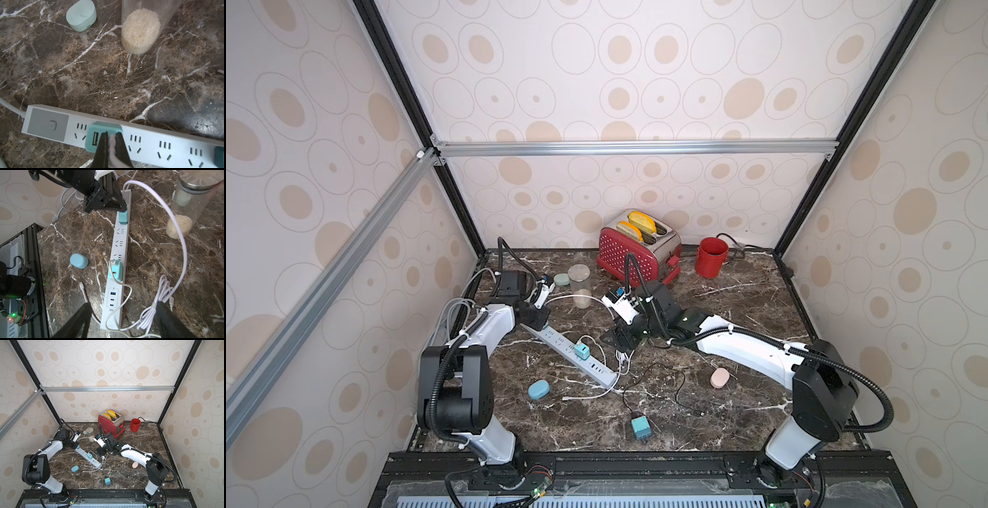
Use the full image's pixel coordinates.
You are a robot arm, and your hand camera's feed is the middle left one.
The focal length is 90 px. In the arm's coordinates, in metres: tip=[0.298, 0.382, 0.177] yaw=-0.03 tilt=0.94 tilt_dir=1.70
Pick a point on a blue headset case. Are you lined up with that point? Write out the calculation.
Blue headset case: pixel (79, 260)
Spot straight below the gripper: (137, 305)
Error right in the picture ≈ -0.172 m
Error up in the picture ≈ 0.115 m
Picture right, in the arm's axes = (cos(yaw), sin(yaw)) = (cos(-0.03), sin(-0.03)) = (1.000, -0.030)
Picture up, in the arm's axes = (-sin(yaw), cos(yaw)) = (0.030, 1.000)
Move = error right × picture right + error up × picture up = -0.172 × (1.000, -0.030) + 0.115 × (0.030, 1.000) = (-0.169, 0.120) m
Goal = tip + move = (0.298, 0.382) + (-0.169, 0.120) = (0.129, 0.502) m
Distance to move = √((-0.169)² + 0.120²) = 0.207 m
Lined up (within 0.02 m)? 0.207 ≥ 0.02, so no
